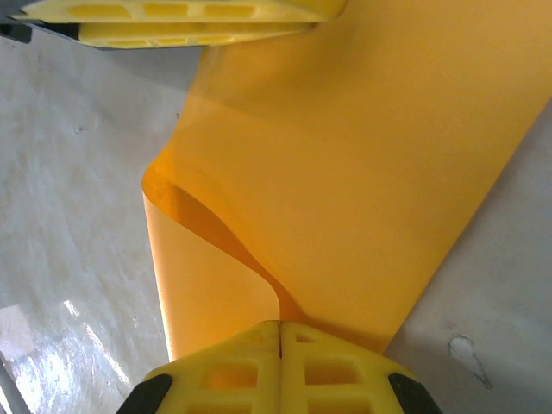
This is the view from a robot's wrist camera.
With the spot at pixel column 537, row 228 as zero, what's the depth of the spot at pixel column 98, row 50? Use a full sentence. The spot at pixel column 98, row 50 is farther from the camera than the spot at pixel column 537, row 228 by 8.3 cm.
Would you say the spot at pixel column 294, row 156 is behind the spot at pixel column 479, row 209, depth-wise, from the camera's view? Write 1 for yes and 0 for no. 1
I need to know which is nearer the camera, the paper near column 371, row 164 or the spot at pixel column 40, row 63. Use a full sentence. The paper near column 371, row 164 and the spot at pixel column 40, row 63 differ in depth, and the closer of them is the paper near column 371, row 164.
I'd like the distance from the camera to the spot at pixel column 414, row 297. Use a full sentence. From where the picture was taken, the spot at pixel column 414, row 297 is about 8.1 cm away.
